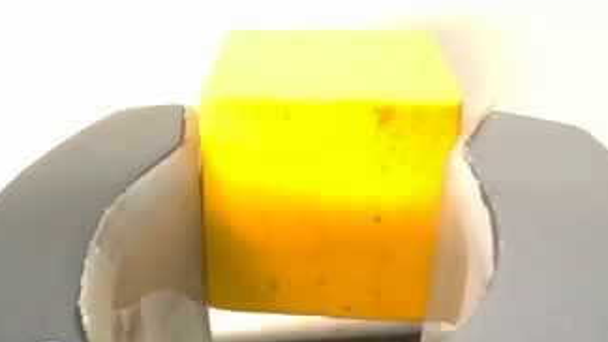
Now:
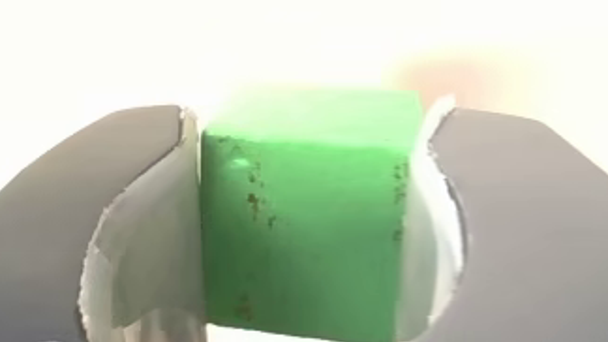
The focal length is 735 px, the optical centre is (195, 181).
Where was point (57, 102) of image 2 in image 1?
out of view
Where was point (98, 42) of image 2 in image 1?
out of view
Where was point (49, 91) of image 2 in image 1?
out of view
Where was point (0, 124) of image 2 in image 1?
out of view
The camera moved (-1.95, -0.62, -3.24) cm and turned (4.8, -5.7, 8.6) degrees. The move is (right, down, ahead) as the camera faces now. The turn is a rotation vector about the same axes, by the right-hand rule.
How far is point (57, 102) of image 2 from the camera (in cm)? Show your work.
Same point in image 1: out of view, so can't triangulate
Depth by eye: about 32.0 cm
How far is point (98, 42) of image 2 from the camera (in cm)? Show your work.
Same point in image 1: out of view, so can't triangulate
Depth by eye: about 30.7 cm
